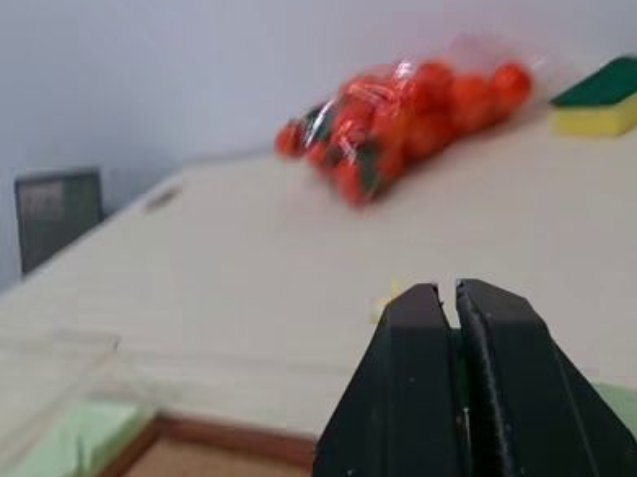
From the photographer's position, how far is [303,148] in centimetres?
61.5

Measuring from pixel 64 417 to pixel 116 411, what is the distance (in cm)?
5.1

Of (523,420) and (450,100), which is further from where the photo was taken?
(450,100)

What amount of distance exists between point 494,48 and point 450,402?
0.616 metres

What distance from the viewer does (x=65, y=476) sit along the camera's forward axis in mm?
380

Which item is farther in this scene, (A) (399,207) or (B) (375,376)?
(A) (399,207)

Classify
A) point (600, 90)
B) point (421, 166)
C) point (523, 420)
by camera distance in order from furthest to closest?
point (421, 166) > point (600, 90) > point (523, 420)

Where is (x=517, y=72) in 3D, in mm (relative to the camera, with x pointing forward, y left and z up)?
(564, -181, 151)

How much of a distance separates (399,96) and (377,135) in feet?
0.140

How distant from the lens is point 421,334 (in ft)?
0.250

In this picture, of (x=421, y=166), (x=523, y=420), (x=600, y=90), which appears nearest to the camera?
(x=523, y=420)

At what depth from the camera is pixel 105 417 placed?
42.4 centimetres

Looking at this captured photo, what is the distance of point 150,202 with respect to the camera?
878mm

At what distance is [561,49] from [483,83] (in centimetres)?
9.2

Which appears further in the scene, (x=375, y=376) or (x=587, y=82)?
(x=587, y=82)

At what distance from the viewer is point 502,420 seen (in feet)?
0.208

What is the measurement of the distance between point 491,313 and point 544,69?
0.590 meters

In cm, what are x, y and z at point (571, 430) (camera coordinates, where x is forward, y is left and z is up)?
(6.2, -2.6, -2.0)

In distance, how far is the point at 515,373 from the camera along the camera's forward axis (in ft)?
0.224

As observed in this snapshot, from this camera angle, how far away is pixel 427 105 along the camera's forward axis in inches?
22.52

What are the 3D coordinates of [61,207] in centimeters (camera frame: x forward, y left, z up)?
(105.0, 40.5, 4.9)

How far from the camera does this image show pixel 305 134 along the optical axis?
612 mm
